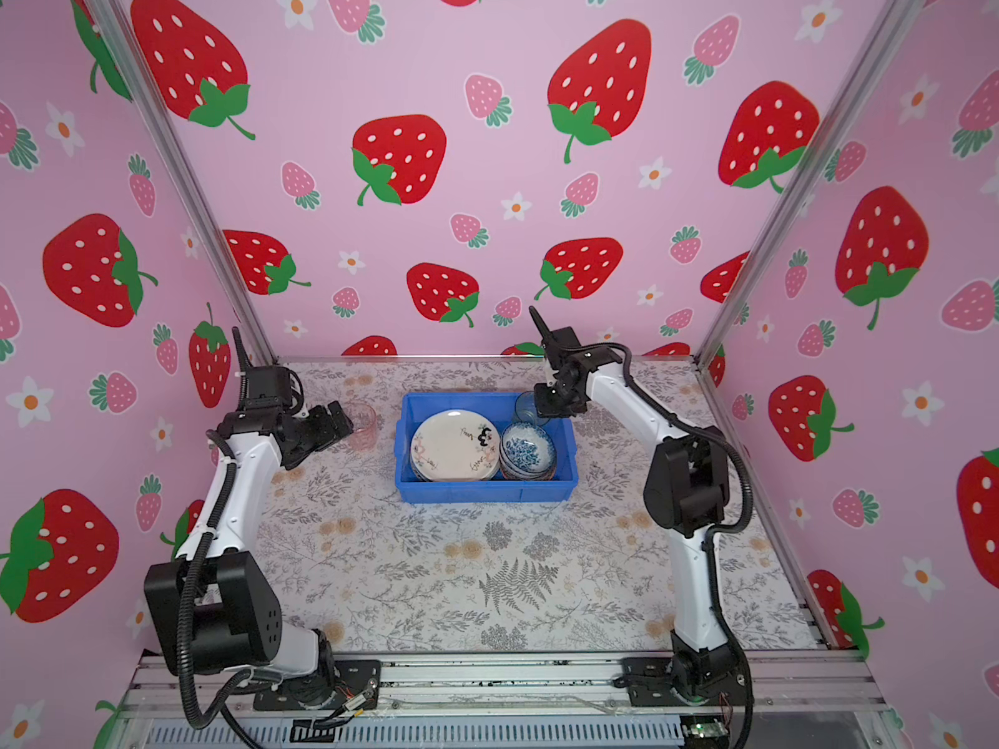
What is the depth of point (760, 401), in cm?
104.6
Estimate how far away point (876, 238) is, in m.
0.753
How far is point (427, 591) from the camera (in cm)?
86.0
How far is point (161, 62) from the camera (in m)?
0.752
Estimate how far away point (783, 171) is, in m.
0.899
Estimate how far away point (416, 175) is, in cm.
91.2
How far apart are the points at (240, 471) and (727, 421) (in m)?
1.134
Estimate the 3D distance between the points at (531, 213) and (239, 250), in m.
0.654
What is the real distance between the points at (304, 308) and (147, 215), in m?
0.386
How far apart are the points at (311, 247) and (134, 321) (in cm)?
39.4
